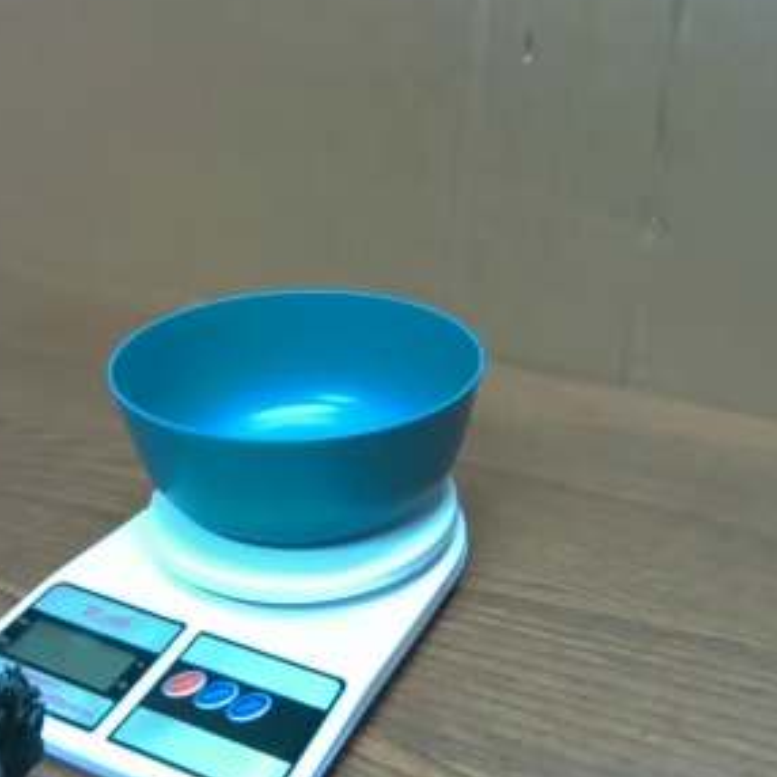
1. Tell me how wide the bright blue bowl is.
14 centimetres
